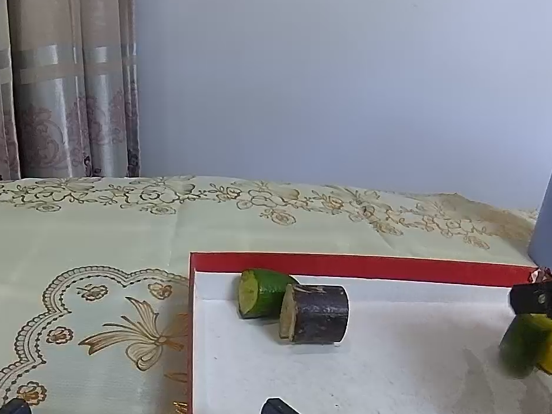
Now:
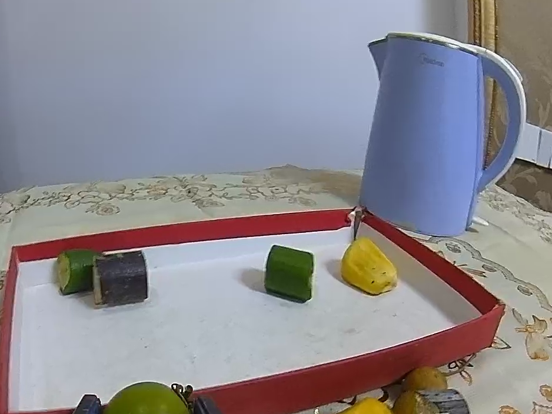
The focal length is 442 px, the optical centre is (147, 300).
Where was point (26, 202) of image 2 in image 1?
[191, 192]
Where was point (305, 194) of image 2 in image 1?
[478, 235]
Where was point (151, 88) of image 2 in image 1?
[314, 84]
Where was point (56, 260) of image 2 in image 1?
[240, 276]
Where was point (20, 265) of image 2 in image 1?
[197, 275]
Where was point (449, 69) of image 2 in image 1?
out of view
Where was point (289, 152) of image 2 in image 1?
[446, 174]
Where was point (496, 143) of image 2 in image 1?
out of view
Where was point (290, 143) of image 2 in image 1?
[448, 165]
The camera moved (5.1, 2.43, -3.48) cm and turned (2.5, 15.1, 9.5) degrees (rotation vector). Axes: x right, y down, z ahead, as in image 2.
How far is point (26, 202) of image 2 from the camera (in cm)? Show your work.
Same point in image 1: (191, 192)
Lens distortion: too large to triangulate
Depth by eye ~ 51.5 cm
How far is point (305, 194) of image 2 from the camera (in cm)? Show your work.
Same point in image 1: (478, 235)
Lens distortion: too large to triangulate
Depth by eye ~ 52.1 cm
